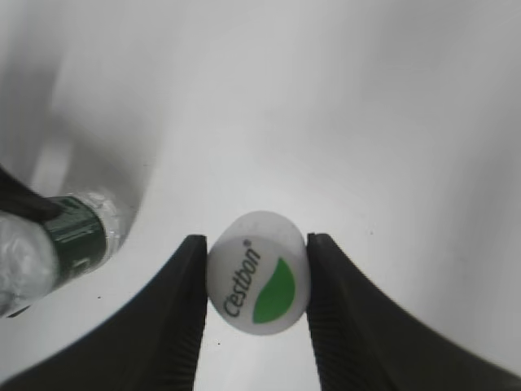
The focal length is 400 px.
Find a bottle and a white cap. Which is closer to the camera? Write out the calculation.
Bottle: at (47, 254), depth ≈ 22.3 cm
White cap: at (257, 270), depth ≈ 11.0 cm
Depths: 11.0 < 22.3
Closer to the camera: white cap
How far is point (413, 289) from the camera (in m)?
0.265
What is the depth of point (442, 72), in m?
0.249
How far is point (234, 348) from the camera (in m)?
0.293
